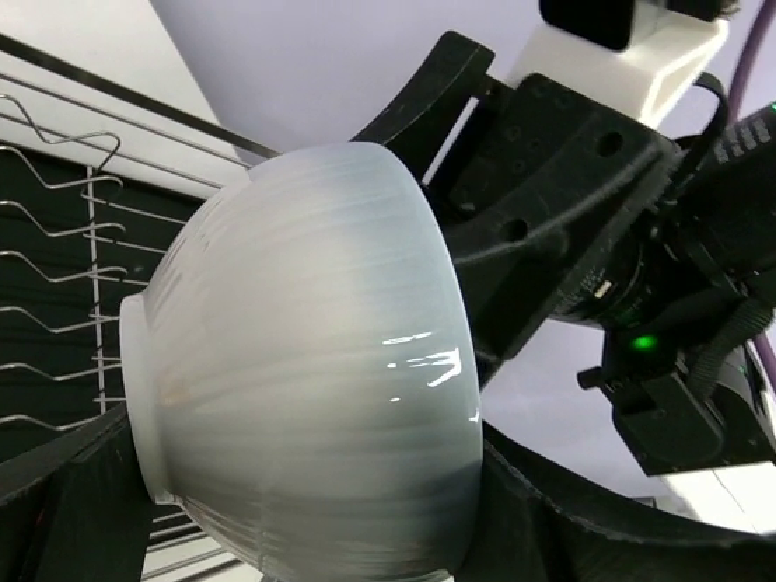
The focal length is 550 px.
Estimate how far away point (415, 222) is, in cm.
10.5
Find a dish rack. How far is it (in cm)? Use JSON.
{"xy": [14, 246], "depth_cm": 36.0}
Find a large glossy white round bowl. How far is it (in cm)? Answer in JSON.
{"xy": [301, 375], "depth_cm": 9.9}
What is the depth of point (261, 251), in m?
0.10
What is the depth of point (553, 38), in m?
0.18
